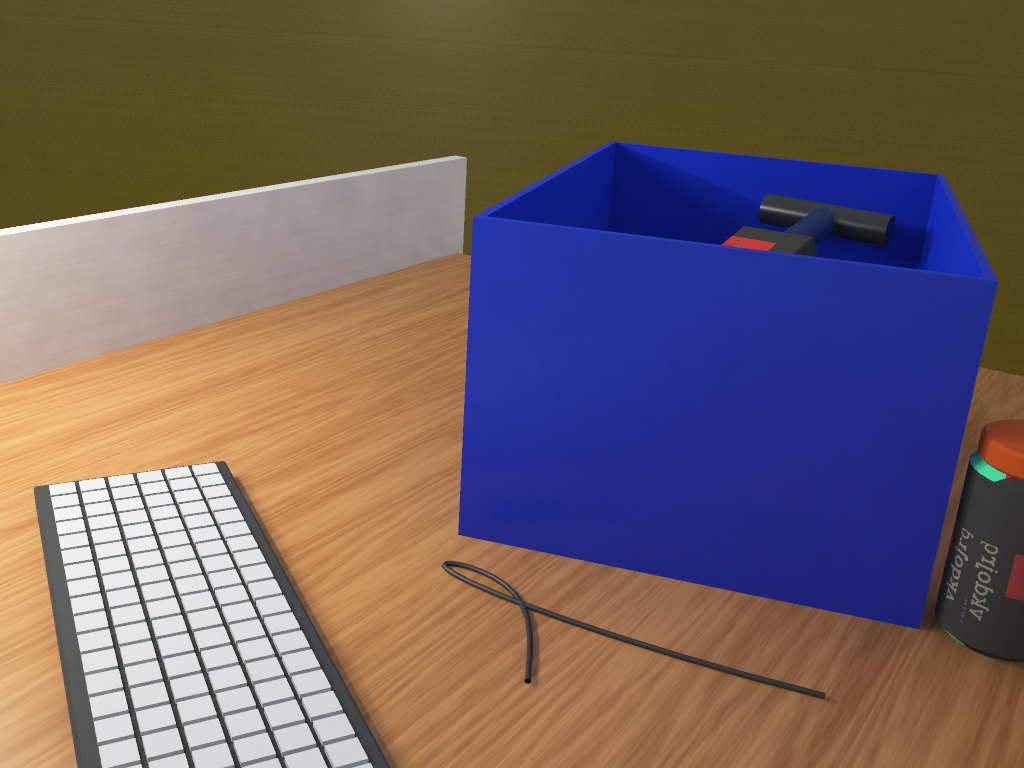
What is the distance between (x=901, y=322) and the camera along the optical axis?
59.5 centimetres

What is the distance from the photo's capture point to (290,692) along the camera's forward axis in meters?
0.532

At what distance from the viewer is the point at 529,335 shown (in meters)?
0.664

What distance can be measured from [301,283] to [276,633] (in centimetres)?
70.2

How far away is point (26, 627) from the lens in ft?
1.963

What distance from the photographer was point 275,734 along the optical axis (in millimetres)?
502

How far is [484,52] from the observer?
2.958m

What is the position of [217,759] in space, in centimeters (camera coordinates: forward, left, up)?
(48.4, 13.4, -17.1)

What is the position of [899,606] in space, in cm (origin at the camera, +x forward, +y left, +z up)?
(65.0, -23.7, -13.6)

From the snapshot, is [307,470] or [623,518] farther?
[307,470]

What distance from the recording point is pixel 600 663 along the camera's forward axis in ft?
1.964

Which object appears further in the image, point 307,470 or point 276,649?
point 307,470

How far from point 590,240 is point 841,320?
15.2 centimetres

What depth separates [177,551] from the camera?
652 mm

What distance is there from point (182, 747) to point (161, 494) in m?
0.263

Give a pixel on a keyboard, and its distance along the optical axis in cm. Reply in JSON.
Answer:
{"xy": [187, 631], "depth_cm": 58.0}

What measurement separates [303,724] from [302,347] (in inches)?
23.79

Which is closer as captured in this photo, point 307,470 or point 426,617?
point 426,617
